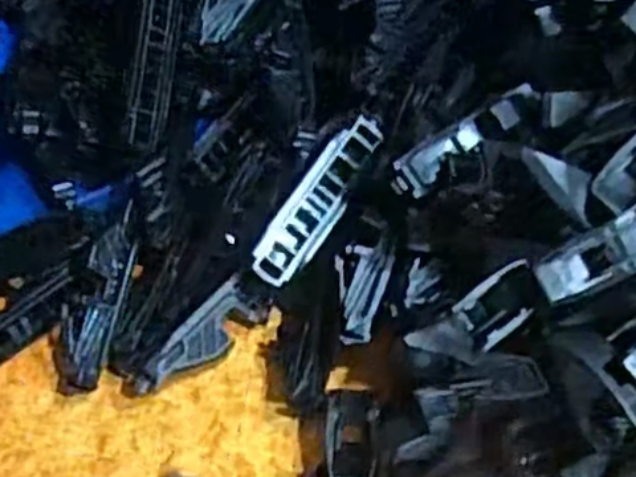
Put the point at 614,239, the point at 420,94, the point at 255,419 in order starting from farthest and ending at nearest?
1. the point at 420,94
2. the point at 255,419
3. the point at 614,239

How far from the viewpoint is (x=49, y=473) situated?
0.329m

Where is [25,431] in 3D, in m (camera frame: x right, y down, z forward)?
(-0.110, 0.073, 0.340)

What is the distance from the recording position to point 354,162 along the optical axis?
0.358 metres

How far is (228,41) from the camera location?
0.368 metres

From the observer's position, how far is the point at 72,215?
368 mm

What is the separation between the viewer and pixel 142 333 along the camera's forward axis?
1.139 ft

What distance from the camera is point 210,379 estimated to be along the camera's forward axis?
34.7cm

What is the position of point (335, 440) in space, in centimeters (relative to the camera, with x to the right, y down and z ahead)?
(0.6, 7.2, 31.9)

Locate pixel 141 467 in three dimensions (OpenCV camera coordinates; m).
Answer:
(-0.064, 0.083, 0.328)

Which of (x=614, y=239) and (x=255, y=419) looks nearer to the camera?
(x=614, y=239)

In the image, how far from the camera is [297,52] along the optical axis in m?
0.373

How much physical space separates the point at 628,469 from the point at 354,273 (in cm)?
11.7

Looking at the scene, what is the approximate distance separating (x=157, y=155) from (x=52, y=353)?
0.089 metres

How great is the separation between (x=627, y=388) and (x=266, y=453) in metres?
0.128

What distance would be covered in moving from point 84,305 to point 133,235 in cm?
3.3

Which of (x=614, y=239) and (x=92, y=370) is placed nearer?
(x=614, y=239)

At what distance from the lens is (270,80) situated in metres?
0.366

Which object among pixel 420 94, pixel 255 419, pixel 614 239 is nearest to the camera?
pixel 614 239

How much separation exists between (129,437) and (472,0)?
0.236 meters

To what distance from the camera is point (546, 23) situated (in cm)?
36.9

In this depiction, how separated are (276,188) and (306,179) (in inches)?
0.56
